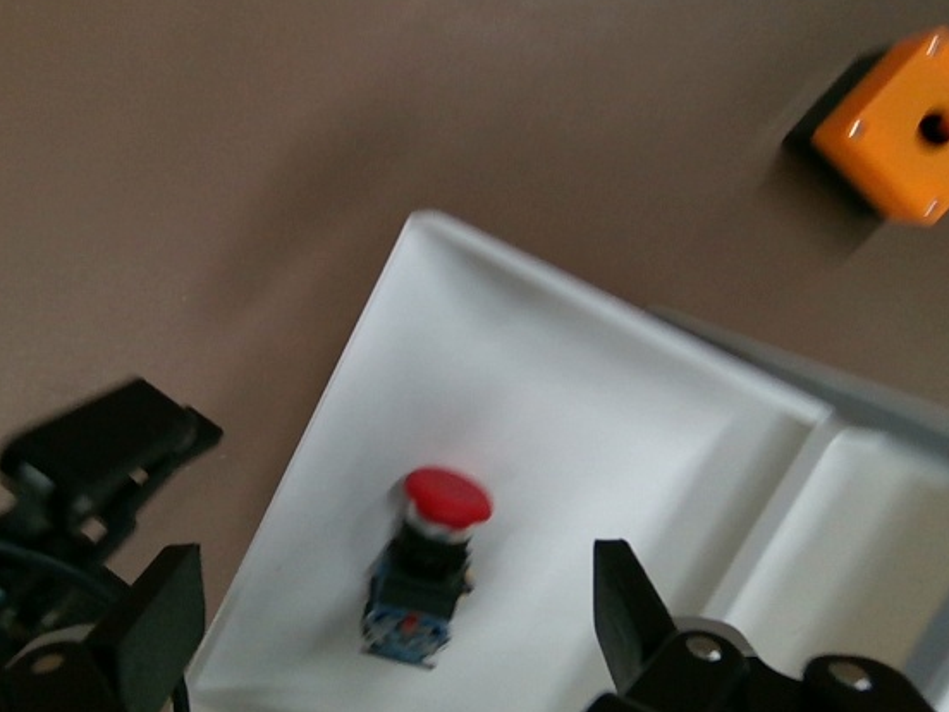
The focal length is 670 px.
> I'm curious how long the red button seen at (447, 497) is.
4.3cm
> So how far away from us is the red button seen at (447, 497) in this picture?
30.1cm
